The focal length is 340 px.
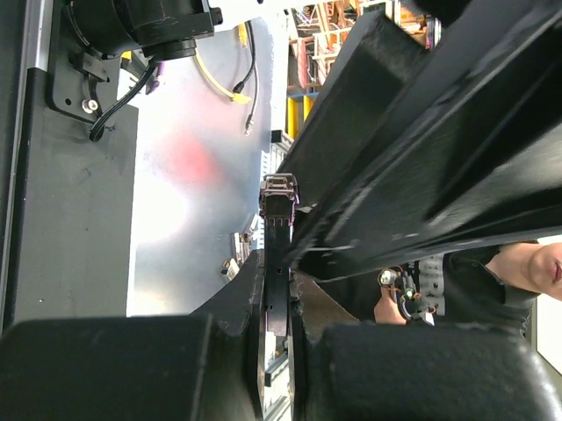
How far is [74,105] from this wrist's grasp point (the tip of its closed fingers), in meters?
0.29

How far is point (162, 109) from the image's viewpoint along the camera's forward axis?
1.476 feet

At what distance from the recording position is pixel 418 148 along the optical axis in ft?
0.24

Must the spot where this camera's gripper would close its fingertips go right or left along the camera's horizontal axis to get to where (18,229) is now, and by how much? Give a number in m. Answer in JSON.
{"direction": "left", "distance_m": 0.225}

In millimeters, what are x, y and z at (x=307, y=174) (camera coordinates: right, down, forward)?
(10, -15, 136)

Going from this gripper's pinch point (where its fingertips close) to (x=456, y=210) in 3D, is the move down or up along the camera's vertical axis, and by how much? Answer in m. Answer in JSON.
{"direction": "up", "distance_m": 0.020}

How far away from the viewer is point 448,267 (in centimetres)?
91.2

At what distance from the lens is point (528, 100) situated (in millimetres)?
71

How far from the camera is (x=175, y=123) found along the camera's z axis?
47.4cm

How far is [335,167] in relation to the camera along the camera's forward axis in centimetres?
13.4

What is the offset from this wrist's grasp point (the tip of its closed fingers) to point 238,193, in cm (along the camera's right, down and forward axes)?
(-8.0, -5.7, 49.0)

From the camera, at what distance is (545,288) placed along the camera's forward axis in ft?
2.41

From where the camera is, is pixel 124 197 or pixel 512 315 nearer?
pixel 124 197

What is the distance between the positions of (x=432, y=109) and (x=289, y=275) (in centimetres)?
6.7

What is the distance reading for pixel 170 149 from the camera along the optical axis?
1.534 ft

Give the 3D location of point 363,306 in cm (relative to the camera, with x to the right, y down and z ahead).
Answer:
(21.9, 25.2, 92.4)

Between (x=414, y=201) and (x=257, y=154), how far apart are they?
637mm

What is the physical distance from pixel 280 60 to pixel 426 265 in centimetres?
64.8

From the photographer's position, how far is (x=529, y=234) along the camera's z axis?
9.1 cm

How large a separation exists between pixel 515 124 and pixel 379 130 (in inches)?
1.12

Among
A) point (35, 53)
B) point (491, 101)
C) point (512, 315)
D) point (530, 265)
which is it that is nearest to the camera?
point (491, 101)

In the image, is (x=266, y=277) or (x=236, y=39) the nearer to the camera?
(x=266, y=277)

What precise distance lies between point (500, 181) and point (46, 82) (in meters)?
0.37

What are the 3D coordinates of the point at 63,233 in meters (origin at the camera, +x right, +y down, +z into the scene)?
(-0.210, 0.019, 0.326)

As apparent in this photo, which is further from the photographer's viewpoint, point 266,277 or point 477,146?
point 266,277

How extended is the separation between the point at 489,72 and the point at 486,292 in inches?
37.38

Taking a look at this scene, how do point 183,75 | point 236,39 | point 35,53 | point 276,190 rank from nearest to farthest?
point 276,190 → point 35,53 → point 183,75 → point 236,39
